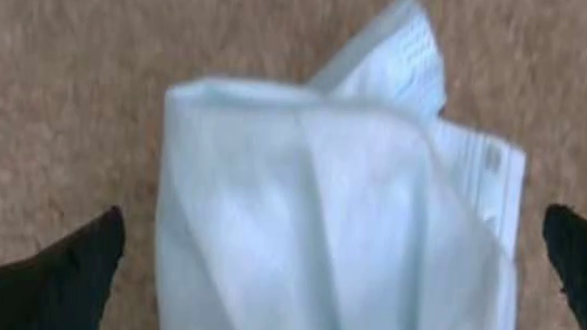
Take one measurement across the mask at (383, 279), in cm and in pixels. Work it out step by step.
Actual span ≈ 8.7 cm
Edge pixels: (156, 279), (516, 279)
Apparent span = 516 - 156 = 360 px
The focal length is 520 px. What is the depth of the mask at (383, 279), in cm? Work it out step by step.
Depth = focal length × actual span / apparent span = 520 × 8.7 / 360 = 12.6 cm
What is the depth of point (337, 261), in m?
0.119
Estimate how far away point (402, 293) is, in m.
0.121
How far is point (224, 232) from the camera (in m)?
0.119
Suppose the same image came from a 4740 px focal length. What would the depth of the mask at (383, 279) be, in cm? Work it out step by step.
Depth = focal length × actual span / apparent span = 4740 × 8.7 / 360 = 114.5 cm
